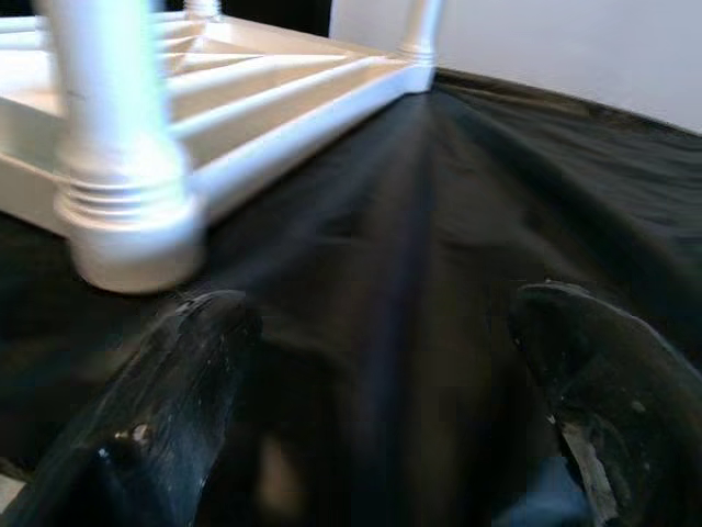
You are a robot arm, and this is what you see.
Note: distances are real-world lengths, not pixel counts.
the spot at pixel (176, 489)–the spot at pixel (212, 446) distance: 1 centimetre
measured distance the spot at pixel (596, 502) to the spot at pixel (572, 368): 2 centimetres
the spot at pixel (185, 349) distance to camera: 7 centimetres
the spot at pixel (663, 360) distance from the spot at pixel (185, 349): 7 centimetres
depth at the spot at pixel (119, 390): 6 centimetres
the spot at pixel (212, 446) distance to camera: 8 centimetres
